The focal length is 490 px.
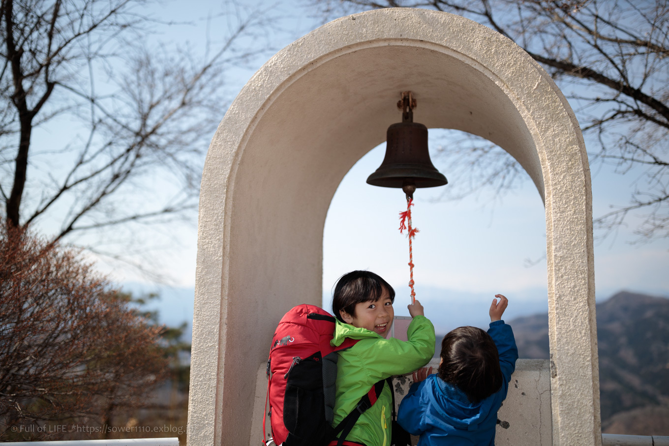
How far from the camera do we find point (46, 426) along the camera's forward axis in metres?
4.28

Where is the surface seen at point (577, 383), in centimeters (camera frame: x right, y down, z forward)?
(103, 68, 209)

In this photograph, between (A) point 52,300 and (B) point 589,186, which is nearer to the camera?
(B) point 589,186

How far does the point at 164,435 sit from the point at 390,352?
7031mm

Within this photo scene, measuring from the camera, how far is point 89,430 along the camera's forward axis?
4.67m

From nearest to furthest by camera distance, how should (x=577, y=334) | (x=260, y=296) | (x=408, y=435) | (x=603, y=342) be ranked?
1. (x=577, y=334)
2. (x=408, y=435)
3. (x=260, y=296)
4. (x=603, y=342)

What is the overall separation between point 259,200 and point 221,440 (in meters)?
1.39

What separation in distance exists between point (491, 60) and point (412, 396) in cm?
166

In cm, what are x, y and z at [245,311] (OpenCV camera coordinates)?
(-52, 52, 289)

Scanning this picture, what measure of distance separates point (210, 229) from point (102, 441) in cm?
139

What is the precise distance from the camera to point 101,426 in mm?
4926

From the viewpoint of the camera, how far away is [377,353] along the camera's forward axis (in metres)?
2.25

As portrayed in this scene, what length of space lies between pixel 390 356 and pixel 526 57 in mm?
1561

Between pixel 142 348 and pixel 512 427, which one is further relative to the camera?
pixel 142 348

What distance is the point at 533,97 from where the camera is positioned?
2330 mm

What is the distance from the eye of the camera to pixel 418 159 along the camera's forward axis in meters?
3.29

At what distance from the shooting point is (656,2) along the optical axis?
4.34m

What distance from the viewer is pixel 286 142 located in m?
3.21

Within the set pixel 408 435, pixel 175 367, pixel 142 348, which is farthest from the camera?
pixel 175 367

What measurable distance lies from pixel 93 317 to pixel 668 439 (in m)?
4.64

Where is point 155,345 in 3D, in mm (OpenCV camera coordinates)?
(-2083, 1433, 5750)

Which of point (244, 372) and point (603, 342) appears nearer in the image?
point (244, 372)

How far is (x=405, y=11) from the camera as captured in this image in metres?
2.55
